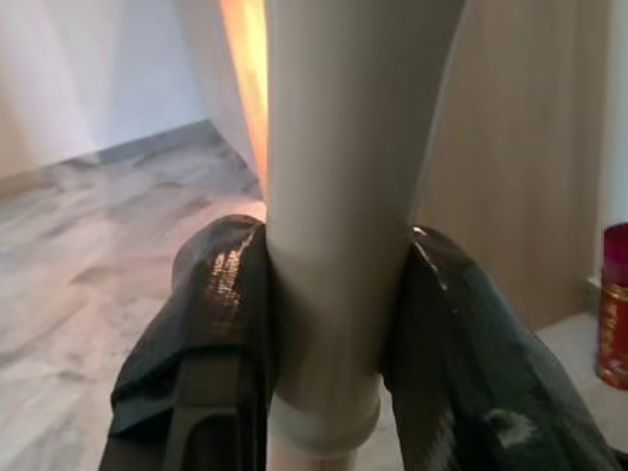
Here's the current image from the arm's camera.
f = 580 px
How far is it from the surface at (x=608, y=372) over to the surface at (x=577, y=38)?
0.584 m
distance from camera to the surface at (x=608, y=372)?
1.065 m
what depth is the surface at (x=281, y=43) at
0.065 m
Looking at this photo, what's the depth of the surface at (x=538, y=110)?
0.989 m
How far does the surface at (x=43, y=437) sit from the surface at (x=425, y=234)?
1.302 m
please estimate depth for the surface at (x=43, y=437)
1.179 m
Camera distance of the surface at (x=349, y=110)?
0.065 m
